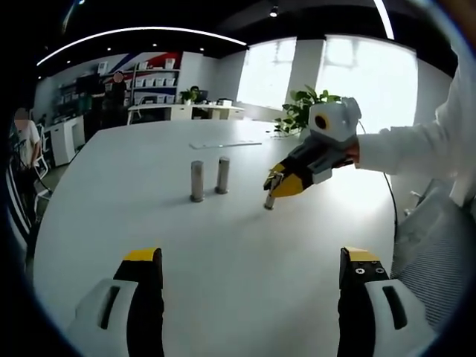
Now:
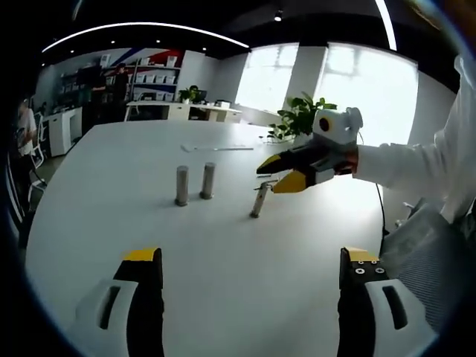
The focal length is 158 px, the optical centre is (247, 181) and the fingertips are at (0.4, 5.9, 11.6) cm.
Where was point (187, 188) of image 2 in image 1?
[202, 183]
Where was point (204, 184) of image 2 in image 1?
[219, 179]
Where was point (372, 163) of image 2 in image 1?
[374, 152]
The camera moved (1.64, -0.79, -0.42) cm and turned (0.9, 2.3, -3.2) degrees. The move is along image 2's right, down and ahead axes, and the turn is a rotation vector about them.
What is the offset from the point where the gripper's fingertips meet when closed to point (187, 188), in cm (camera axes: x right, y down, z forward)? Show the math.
In image 1: (202, 183)
Lens distortion: small
Corrected for the turn = (202, 183) rotated by (-0.9, -2.3, 3.2) degrees = (195, 183)
Shift in x = 195 - 187 = 8 px, too small to triangulate
Depth by eye ≈ 24.6 cm
Right of the camera ≈ -9.9 cm
Down from the camera ≈ 1.1 cm
From the fingertips = (right, down, depth) - fingertips = (-9.9, 1.1, 24.6) - (0.4, 5.9, 11.6) = (-10.3, -4.8, 13.0) cm
Between the fingers? no
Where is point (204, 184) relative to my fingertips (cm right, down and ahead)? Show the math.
In image 1: (219, 179)
Lens distortion: small
Corrected for the turn = (219, 179) rotated by (-0.9, -2.3, 3.2) degrees = (213, 180)
Shift in x = 213 - 204 = 9 px, too small to triangulate
Depth by eye ≈ 27.5 cm
Right of the camera = (x - centre x) · depth / focal length = (204 - 247) · 27.5 / 158 = -7.5 cm
Down from the camera = (y - centre y) · depth / focal length = (184 - 181) · 27.5 / 158 = 0.5 cm
From the fingertips = (right, down, depth) - fingertips = (-7.5, 0.5, 27.5) - (0.4, 5.9, 11.6) = (-7.9, -5.4, 15.9) cm
Between the fingers? no
